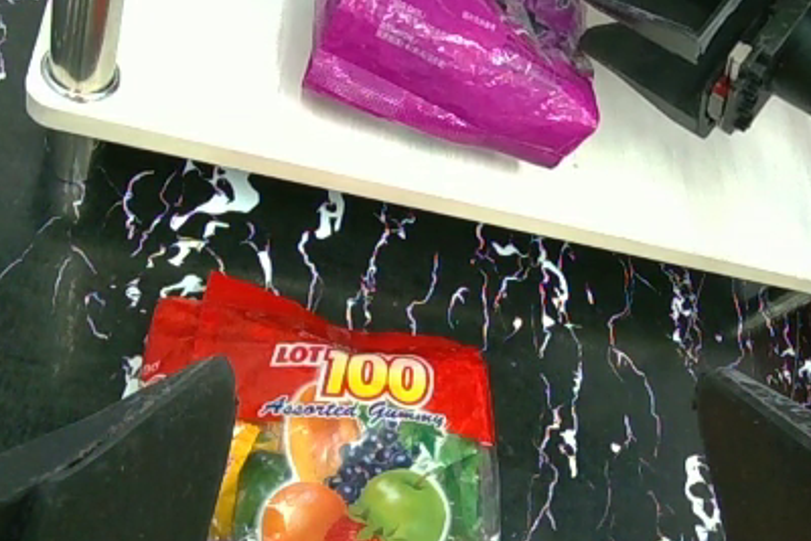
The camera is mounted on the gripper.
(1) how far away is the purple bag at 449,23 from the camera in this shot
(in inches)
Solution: 13.6 inches
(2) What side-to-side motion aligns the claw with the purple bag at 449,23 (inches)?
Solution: 0.5 inches left
